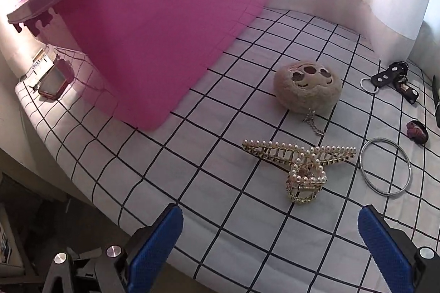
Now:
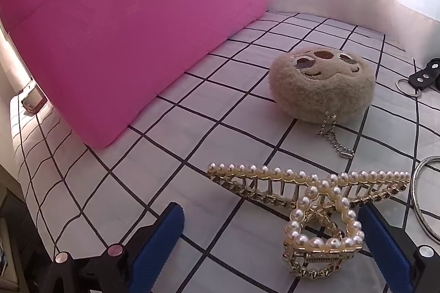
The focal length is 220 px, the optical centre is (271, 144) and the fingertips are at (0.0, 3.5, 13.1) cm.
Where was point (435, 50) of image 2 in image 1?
[398, 54]
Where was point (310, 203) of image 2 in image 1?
[300, 162]
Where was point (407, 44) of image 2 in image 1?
[376, 47]
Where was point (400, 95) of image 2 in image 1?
[361, 92]
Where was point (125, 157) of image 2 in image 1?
[173, 135]
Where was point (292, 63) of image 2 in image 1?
[289, 76]
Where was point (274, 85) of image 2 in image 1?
[278, 90]
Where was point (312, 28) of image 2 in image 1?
[301, 29]
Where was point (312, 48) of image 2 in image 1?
[302, 63]
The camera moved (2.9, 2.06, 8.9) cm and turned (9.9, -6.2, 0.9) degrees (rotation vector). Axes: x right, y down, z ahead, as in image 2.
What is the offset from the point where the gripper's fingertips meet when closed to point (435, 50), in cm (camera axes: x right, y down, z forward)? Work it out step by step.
Match in image 1: (398, 54)
Lens distortion: too large to triangulate
Estimated depth ≈ 19.8 cm
Right of the camera ≈ 20.5 cm
Down from the camera ≈ -11.7 cm
From the fingertips = (right, down, depth) − fingertips = (20.5, -11.7, 19.8) − (0.0, 3.5, 13.1) = (20.5, -15.2, 6.7) cm
Between the fingers? no
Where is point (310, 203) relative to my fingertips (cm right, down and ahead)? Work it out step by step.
Match in image 1: (300, 162)
Lens distortion: small
Corrected for the turn = (300, 162) rotated by (-9.9, 6.2, -0.9) degrees = (327, 201)
Disparity in x = 327 − 310 = 17 px
Pixels from centre = 327 − 271 = 56 px
Depth = (focal length × move right − pixels from centre × move ahead) ÷ disparity = (220 × 2.9 − 56 × 8.9) ÷ 17 = (638 − 498.4) ÷ 17 = 139.6 ÷ 17 = 8.2 cm
Right of the camera = (x − centre x) × depth ÷ focal length = (310 − 271) × 8.2 ÷ 220 = 1.5 cm
Down from the camera = (y − centre y) × depth ÷ focal length = (203 − 144) × 8.2 ÷ 220 = 2.2 cm
From the fingertips = (right, down, depth) − fingertips = (1.5, 2.2, 8.2) − (0.0, 3.5, 13.1) = (1.5, -1.3, -4.9) cm
Between the fingers? no
